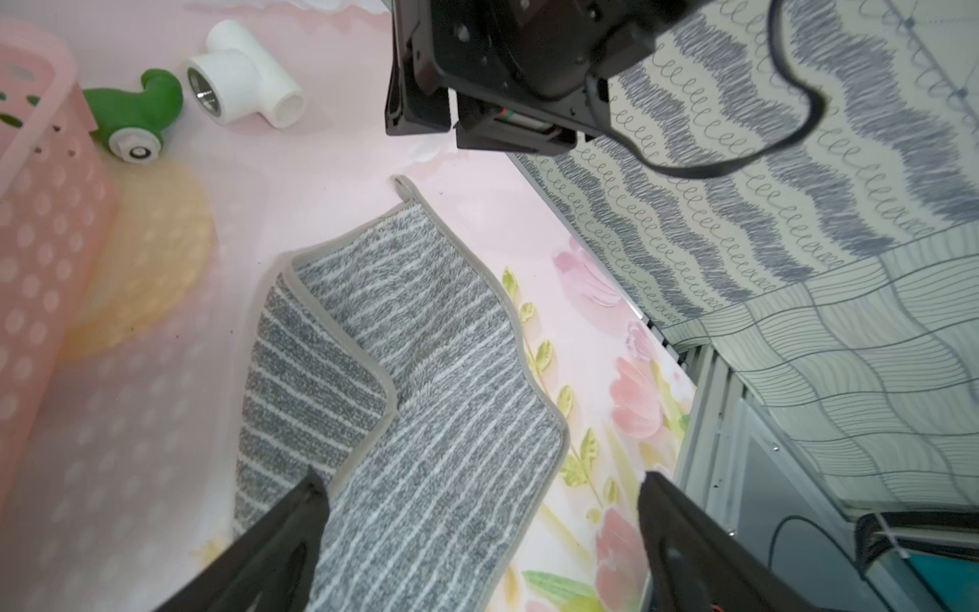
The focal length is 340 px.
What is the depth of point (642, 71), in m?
0.331
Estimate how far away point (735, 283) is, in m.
0.383
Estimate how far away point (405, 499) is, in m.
0.212
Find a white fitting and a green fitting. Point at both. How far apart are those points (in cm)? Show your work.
White fitting: at (239, 81), depth ≈ 22.9 cm
Green fitting: at (130, 116), depth ≈ 19.7 cm
Gap in the image plane ≈ 5.5 cm
Depth gap = 22.9 - 19.7 = 3.2 cm
Total distance = sqrt(gap in the image plane^2 + depth gap^2) = sqrt(5.5^2 + 3.2^2) = 6.4 cm
